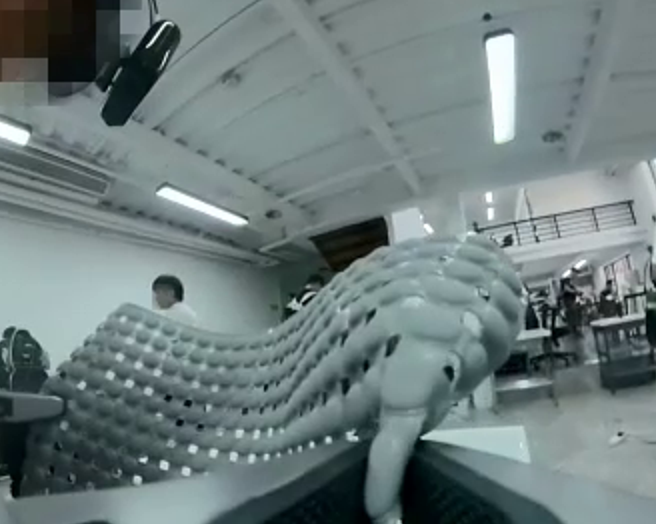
Depth reading at the point at [407, 65]? No need to be exact. Spell it out.
Answer: three hundred one centimetres
Distance of the point at [245, 87] from the lens? No need to be exact. Spell it out.
Answer: three hundred ten centimetres
From where the camera sits, does the point at [207, 395] lie nearer than the point at [391, 73]?
Answer: yes
Is the point at [423, 43] further back in the scene than the point at [321, 93]?
Answer: no
Could you estimate how far the point at [323, 99] is from the camera? No need to be exact. Spell it out.
Answer: three hundred forty-seven centimetres
